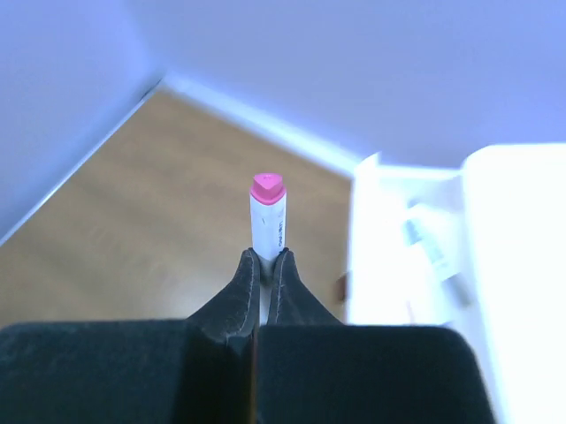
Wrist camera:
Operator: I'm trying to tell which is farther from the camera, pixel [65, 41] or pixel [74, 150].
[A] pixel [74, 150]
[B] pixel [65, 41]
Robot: [A] pixel [74, 150]
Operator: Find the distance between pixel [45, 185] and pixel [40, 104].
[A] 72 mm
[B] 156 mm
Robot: [B] 156 mm
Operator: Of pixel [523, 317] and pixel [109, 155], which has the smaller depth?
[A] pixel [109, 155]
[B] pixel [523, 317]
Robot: [B] pixel [523, 317]
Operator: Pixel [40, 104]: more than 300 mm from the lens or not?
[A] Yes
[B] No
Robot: [A] Yes
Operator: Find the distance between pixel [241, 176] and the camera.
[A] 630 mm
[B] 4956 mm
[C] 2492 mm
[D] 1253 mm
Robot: [A] 630 mm
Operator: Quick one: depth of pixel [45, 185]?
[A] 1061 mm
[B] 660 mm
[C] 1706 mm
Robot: [B] 660 mm
